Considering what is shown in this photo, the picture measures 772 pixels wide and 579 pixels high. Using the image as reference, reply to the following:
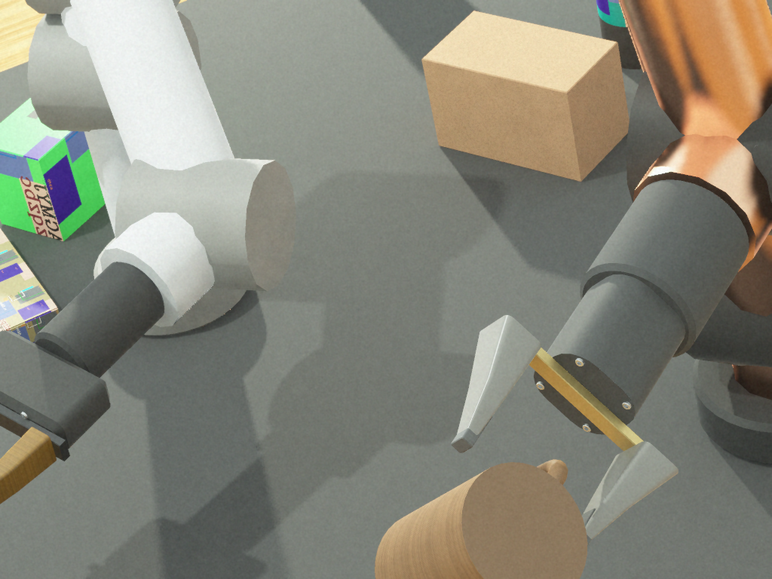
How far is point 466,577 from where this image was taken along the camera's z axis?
1296mm

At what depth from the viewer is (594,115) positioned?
2015 mm

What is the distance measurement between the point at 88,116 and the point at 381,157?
30.9 centimetres

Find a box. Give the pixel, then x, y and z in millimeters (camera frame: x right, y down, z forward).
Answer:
(527, 94), at (106, -146, 2000)

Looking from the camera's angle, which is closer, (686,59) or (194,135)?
(686,59)

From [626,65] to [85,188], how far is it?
1.443 feet

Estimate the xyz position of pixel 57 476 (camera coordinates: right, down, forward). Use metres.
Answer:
(-0.227, 0.129, 1.856)

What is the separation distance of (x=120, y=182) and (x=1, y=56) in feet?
6.024

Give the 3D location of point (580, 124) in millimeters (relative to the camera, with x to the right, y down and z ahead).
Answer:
(146, -123, 2002)

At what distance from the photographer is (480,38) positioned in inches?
80.90

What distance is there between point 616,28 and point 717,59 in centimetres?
66.7

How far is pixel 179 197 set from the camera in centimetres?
174.7

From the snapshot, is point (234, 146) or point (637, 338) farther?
point (234, 146)

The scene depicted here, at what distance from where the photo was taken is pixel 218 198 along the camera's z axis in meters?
1.738

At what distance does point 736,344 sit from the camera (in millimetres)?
1702

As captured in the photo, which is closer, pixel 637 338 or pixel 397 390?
pixel 637 338

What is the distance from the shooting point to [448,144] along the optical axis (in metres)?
2.087

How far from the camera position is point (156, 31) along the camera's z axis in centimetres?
180.2
